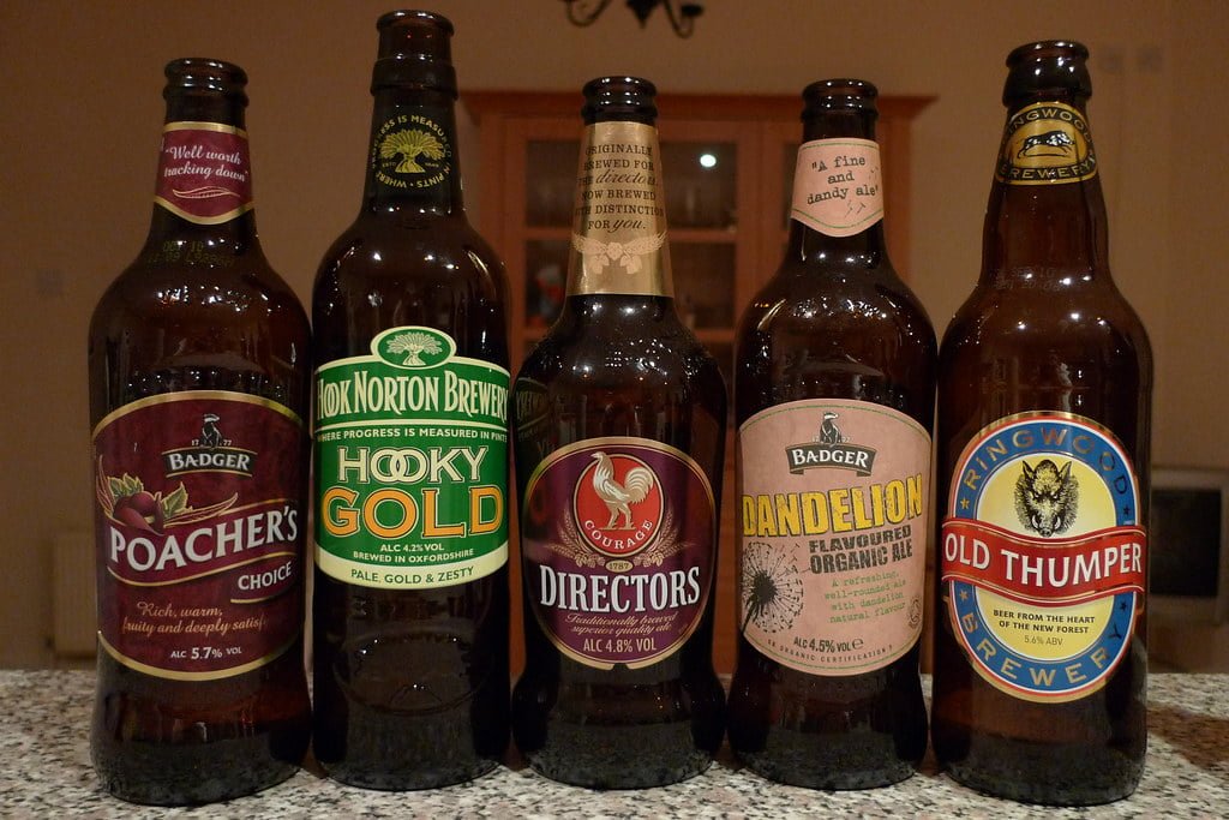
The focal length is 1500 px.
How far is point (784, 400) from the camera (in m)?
0.504
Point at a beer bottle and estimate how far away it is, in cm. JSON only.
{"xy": [411, 448], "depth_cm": 49.2}
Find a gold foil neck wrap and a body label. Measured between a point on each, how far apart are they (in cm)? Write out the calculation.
Gold foil neck wrap: pixel (619, 214), depth ~ 51.4 cm
Body label: pixel (1042, 556), depth ~ 48.4 cm
Difference in the image plane ~ 17.7 cm
Depth difference = 51.4 - 48.4 = 3.0 cm
Straight-line distance = sqrt(difference in the image plane**2 + depth difference**2) = sqrt(17.7**2 + 3.0**2) = 18.0 cm
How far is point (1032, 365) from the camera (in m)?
0.494
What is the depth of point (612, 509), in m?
0.493
